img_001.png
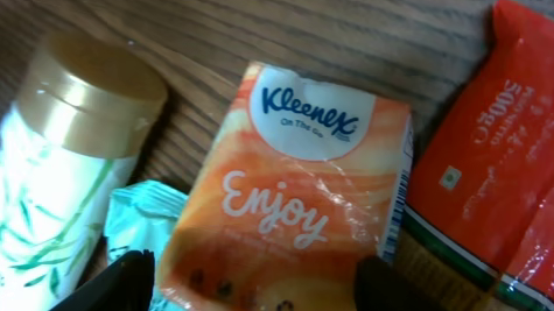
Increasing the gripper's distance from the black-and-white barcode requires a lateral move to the left.
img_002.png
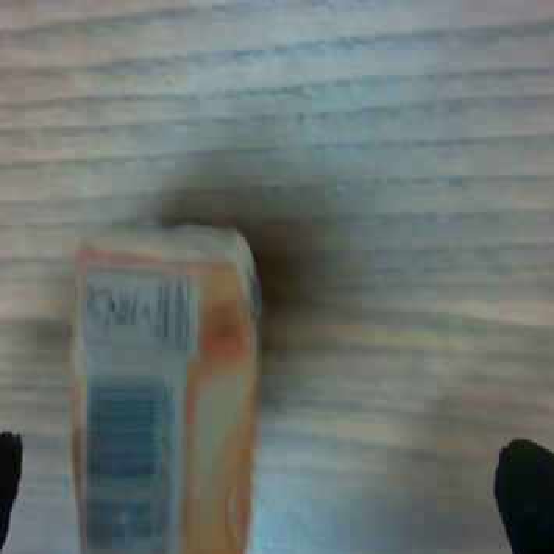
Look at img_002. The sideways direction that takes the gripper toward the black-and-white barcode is left.
